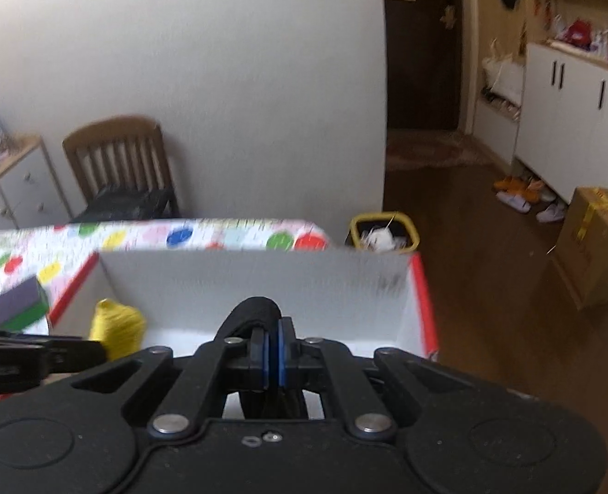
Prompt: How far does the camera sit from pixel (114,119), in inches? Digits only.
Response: 38.0

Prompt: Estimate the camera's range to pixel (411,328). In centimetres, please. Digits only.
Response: 23.4

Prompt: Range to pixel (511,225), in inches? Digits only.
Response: 65.1

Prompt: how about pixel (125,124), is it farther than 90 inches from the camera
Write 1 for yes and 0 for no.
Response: 0

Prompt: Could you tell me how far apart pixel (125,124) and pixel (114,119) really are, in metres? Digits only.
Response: 0.057

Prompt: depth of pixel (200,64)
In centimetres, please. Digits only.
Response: 92.5

